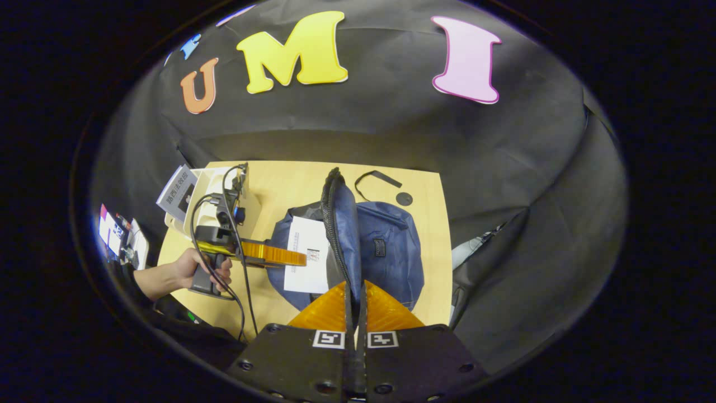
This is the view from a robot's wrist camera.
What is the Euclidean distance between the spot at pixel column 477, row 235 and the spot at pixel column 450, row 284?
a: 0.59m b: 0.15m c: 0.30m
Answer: a
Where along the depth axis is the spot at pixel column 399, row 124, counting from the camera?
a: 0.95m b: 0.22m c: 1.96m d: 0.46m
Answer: d
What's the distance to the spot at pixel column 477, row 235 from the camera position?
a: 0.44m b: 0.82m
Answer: b
